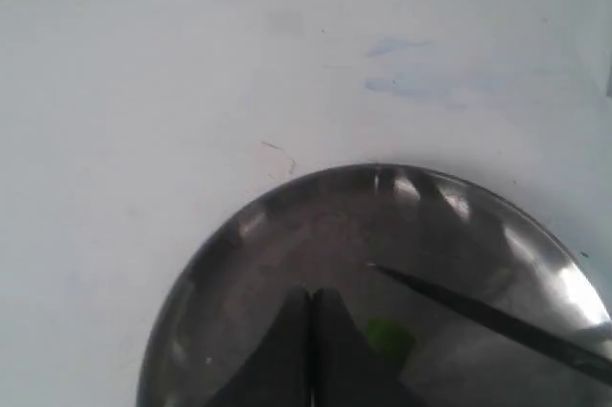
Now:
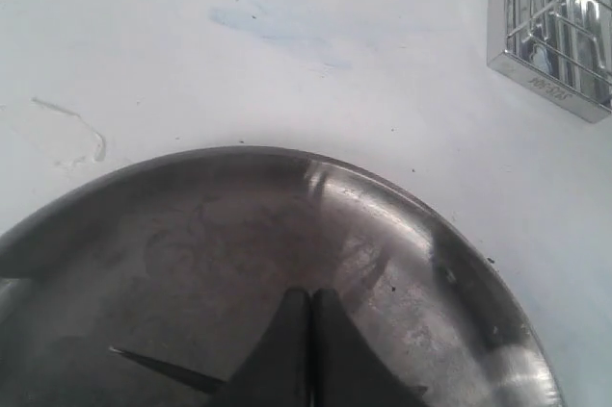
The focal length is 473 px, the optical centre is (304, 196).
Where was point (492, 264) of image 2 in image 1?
[585, 257]
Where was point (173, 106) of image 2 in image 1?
[332, 139]
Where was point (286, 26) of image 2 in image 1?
[414, 82]
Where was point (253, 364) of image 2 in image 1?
on the gripper
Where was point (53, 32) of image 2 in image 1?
[269, 101]
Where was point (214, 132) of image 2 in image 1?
[356, 155]
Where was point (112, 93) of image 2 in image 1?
[298, 134]
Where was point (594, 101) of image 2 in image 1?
out of view
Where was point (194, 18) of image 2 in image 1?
[349, 85]
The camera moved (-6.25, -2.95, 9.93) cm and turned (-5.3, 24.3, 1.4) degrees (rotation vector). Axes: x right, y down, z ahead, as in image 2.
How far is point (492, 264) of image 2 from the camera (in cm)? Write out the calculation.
In image 1: (585, 257)
Lens distortion: small
With the camera's turn undone = (585, 257) rotated by (5.3, -24.3, -1.4) degrees = (357, 203)
Disparity in x = 357 − 492 = -135 px
Pixels from centre = 357 − 304 = 53 px
Depth = (focal length × move right − pixels from centre × move ahead) ÷ disparity = (473 × (-6.25) − 53 × 9.93) ÷ (-135) = (-2956.25 − 526.29) ÷ (-135) = -3482.54 ÷ (-135) = 25.8 cm
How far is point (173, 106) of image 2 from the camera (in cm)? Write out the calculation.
In image 1: (332, 139)
Lens distortion: small
With the camera's turn undone = (332, 139) rotated by (5.3, -24.3, -1.4) degrees = (120, 90)
Disparity in x = 120 − 173 = -53 px
Pixels from centre = 120 − 304 = -184 px
Depth = (focal length × move right − pixels from centre × move ahead) ÷ disparity = (473 × (-6.25) − (-184) × 9.93) ÷ (-53) = (-2956.25 − (-1827.12)) ÷ (-53) = -1129.13 ÷ (-53) = 21.3 cm
